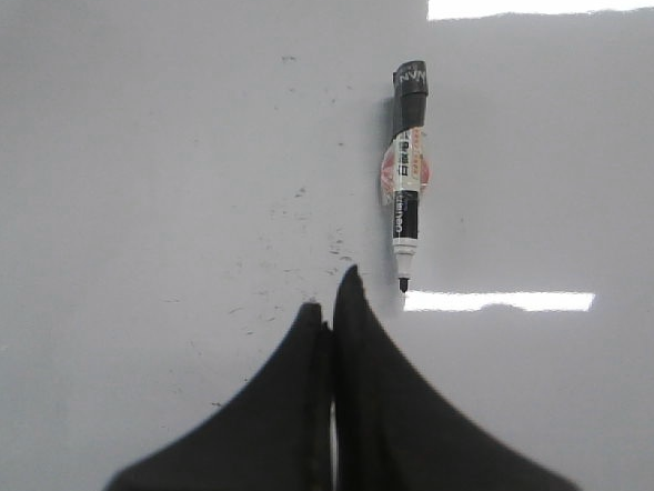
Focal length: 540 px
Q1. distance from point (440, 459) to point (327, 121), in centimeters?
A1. About 31.4 centimeters

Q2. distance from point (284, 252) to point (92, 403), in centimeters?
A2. About 14.7 centimeters

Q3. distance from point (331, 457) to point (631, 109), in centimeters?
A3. About 34.7 centimeters

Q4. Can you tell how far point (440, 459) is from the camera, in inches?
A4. About 2.5 inches

